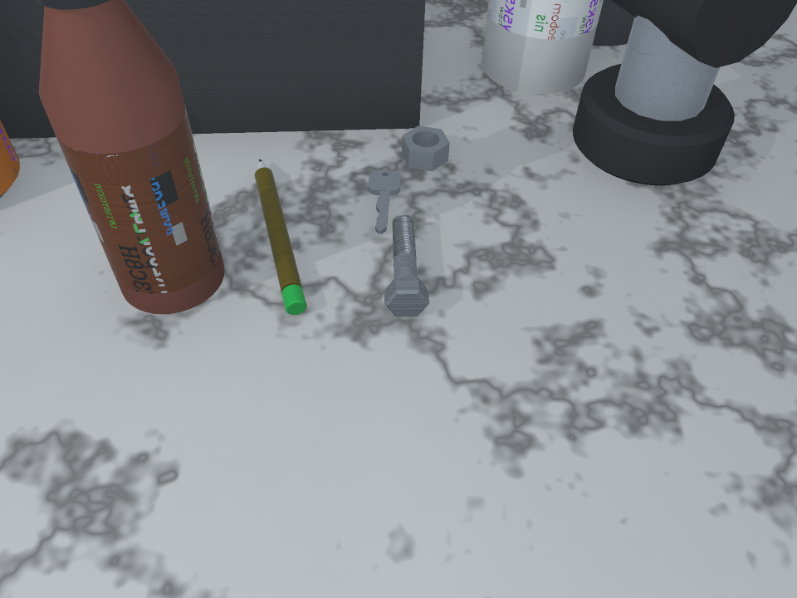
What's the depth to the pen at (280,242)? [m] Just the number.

0.353

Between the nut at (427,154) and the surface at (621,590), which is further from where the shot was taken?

nut at (427,154)

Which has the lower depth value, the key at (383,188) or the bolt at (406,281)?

bolt

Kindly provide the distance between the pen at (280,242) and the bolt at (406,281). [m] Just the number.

0.074

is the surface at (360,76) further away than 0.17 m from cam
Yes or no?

yes

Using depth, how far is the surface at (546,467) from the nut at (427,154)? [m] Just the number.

0.203

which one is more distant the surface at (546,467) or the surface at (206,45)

surface at (206,45)

